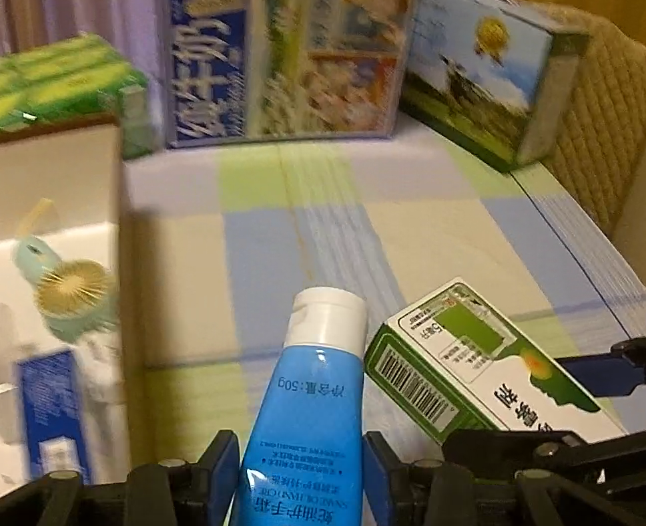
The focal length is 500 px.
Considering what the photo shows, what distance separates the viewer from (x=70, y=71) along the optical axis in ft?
1.665

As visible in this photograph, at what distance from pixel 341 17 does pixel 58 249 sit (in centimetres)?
37.9

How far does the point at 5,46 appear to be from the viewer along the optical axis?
114.6 centimetres

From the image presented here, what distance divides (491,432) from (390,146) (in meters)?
0.510

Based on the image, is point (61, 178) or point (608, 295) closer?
point (61, 178)

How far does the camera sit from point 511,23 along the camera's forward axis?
19.91 inches

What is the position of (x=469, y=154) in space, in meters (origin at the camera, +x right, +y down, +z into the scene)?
(0.195, -0.148, 0.637)

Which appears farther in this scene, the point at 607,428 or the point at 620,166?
the point at 620,166

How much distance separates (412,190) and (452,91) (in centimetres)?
17.8

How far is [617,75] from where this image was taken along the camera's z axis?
759mm

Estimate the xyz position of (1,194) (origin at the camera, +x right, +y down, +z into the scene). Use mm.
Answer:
(-296, -72, 389)

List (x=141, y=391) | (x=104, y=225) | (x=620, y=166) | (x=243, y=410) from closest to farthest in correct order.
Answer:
(x=141, y=391) < (x=243, y=410) < (x=104, y=225) < (x=620, y=166)

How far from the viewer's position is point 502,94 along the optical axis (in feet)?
1.843

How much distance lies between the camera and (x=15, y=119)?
41.9cm

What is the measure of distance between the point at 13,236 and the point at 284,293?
278 mm

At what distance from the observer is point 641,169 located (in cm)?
93.8

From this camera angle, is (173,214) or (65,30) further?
(65,30)

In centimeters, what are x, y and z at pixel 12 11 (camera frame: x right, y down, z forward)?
(-84.4, -73.3, 105.9)

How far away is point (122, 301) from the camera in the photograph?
10.20 inches

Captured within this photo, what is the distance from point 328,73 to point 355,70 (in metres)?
0.033

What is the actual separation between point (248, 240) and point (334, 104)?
223mm

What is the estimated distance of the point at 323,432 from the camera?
14.1 cm

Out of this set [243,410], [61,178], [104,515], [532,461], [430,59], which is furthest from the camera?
[430,59]
